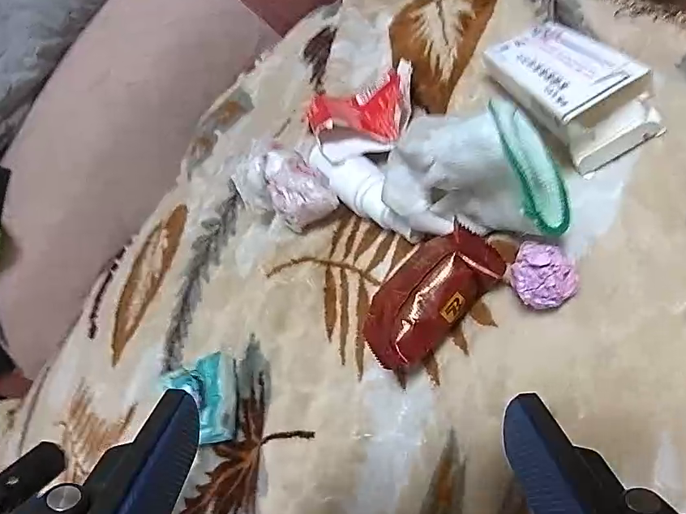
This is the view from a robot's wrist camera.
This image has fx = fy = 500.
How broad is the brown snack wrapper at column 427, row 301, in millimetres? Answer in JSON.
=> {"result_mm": 39}
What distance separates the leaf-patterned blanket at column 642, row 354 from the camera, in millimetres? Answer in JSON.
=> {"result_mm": 160}
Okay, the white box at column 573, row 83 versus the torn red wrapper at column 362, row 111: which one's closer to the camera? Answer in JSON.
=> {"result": "white box"}
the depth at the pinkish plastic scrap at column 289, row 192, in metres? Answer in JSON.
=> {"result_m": 0.303}
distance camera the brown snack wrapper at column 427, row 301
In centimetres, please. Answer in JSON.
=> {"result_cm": 21.3}
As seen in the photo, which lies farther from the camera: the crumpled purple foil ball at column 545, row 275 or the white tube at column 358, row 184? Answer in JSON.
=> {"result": "white tube"}
